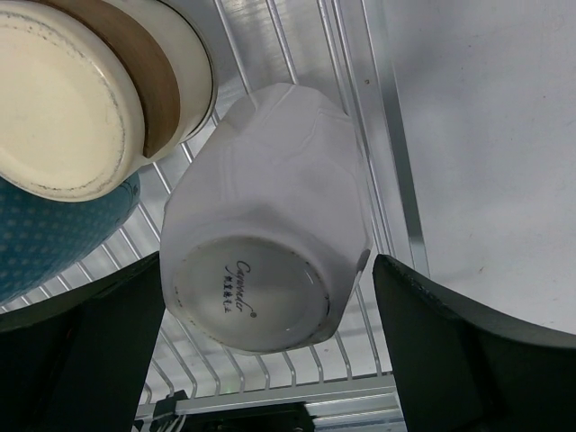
how much further does the gripper need to advance to be level with the light blue mug at 47,234
I need it in m. Roughly is fine.
Answer:
0.01 m
Left of the end effector or right of it, where's the light blue mug at 47,234?
a: left b: right
Answer:
a
